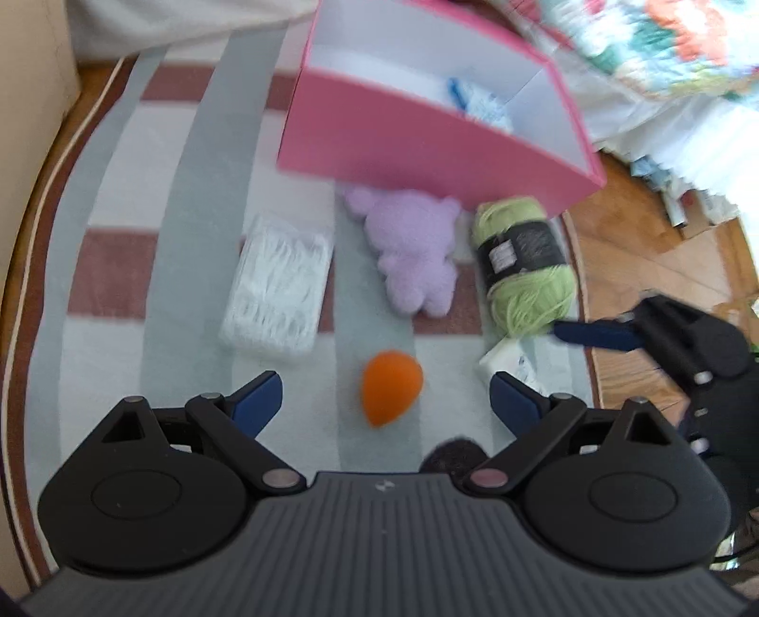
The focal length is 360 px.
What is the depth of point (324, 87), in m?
0.193
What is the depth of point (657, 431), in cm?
6.3
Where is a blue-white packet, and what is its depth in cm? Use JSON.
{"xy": [483, 107], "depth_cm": 37.2}
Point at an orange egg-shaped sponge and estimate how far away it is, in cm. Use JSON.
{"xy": [392, 387], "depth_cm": 22.3}
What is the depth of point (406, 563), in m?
0.039
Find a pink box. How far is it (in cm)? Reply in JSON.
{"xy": [427, 147], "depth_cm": 24.9}
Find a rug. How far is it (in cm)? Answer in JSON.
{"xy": [157, 238], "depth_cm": 21.7}
